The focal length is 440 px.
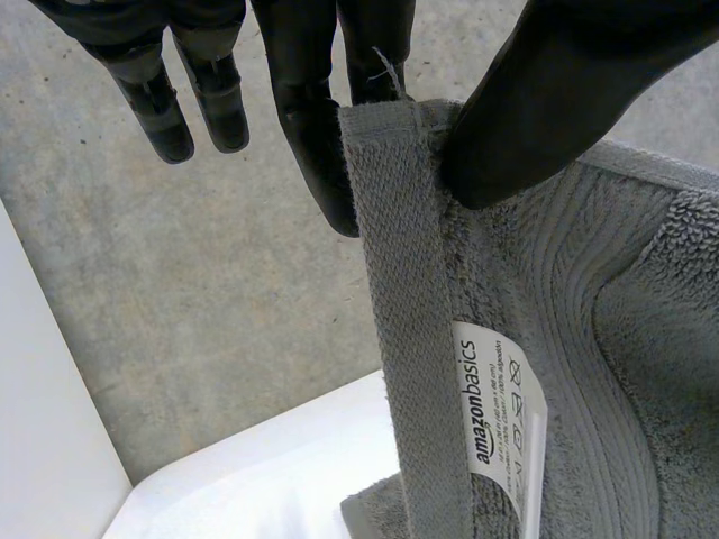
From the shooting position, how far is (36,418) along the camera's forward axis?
0.482 m

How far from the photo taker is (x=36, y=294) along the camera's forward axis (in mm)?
575

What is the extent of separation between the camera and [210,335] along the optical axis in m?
0.646

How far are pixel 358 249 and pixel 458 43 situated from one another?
1.228 ft

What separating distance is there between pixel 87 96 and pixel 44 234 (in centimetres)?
20.0

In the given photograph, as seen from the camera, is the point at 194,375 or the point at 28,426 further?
the point at 194,375

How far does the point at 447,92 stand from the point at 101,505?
2.479 ft

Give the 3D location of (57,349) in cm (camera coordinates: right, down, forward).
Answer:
(-39.7, 10.1, 57.4)

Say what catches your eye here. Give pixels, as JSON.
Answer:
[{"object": "white label", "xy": [500, 417]}]

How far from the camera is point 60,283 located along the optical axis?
1.988ft

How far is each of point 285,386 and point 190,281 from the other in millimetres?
211

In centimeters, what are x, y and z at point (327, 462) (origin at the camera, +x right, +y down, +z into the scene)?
(-3.4, 19.4, 45.2)

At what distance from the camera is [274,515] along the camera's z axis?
1.269 feet

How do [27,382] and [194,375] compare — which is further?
[194,375]

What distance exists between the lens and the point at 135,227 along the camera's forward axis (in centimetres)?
62.2

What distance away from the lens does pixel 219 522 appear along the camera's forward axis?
0.409 metres

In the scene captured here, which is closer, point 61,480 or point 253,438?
point 61,480

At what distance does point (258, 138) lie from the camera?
2.135 feet
